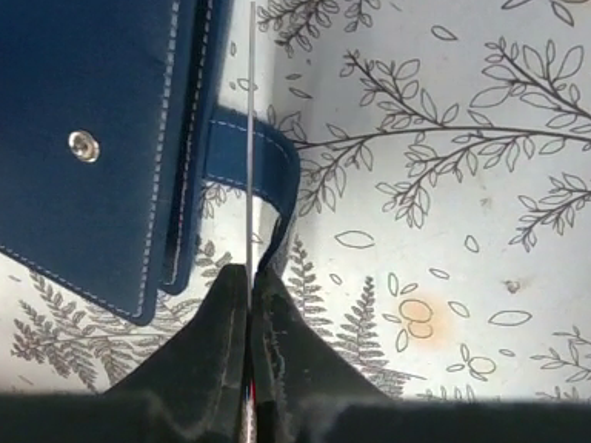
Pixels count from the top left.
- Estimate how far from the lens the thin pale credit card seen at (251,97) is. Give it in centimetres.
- 16.7 centimetres.
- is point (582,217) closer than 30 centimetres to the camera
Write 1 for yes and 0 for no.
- 1
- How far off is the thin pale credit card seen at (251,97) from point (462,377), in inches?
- Around 3.9 inches, point to point.
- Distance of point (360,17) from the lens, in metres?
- That's 0.151 metres.
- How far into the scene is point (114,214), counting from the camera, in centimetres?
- 17.6 centimetres or so.
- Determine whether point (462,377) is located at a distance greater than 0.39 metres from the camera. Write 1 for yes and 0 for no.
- 0
